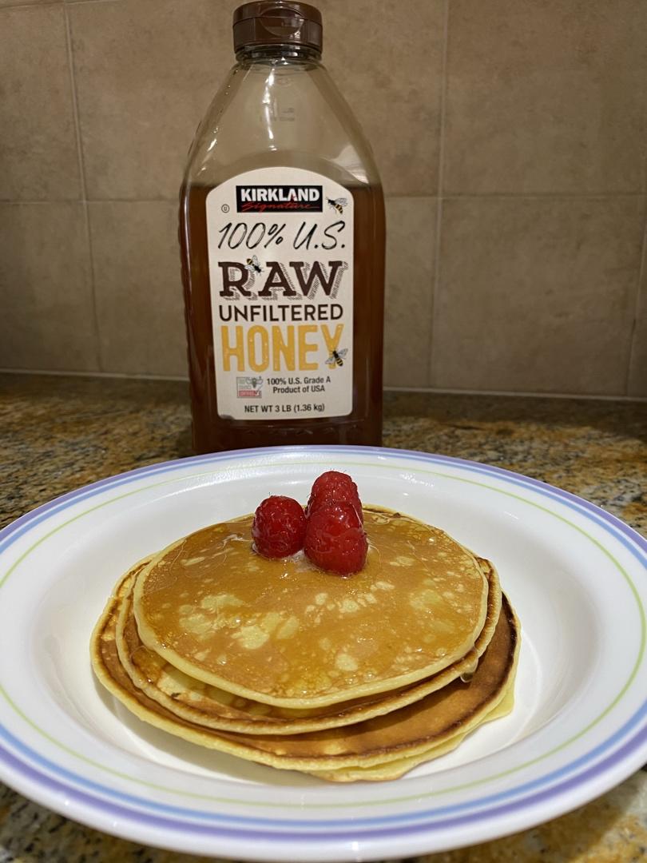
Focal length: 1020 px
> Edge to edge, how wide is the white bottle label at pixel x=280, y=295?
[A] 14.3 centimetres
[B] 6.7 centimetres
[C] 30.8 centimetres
[B] 6.7 centimetres
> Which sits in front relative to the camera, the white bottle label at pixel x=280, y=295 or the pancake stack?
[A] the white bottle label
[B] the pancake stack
[B] the pancake stack
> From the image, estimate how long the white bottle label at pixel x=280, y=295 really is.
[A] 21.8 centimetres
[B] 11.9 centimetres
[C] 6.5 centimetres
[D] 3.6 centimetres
[B] 11.9 centimetres
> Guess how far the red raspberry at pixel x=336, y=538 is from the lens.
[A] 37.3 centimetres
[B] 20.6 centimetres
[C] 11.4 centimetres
[A] 37.3 centimetres
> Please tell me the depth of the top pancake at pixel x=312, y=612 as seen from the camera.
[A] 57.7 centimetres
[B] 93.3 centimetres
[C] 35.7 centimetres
[C] 35.7 centimetres
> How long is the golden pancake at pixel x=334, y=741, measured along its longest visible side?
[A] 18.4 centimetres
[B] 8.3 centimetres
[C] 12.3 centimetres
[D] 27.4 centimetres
[C] 12.3 centimetres
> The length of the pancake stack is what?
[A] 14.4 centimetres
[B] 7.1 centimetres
[A] 14.4 centimetres
